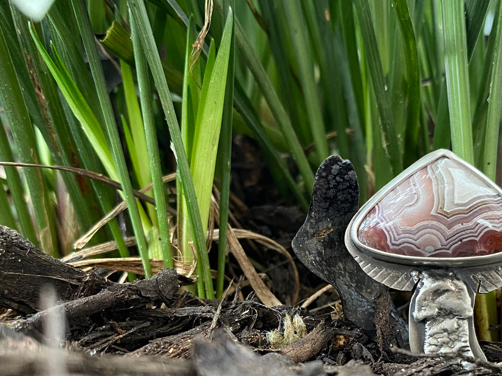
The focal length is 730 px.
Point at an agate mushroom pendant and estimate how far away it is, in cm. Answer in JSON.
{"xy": [440, 248], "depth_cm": 13.8}
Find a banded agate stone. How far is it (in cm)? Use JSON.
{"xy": [442, 214], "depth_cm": 13.7}
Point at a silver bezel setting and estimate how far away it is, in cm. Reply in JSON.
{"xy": [413, 265], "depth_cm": 14.1}
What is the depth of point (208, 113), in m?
0.15
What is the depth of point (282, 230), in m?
0.21
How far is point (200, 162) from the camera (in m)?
0.16
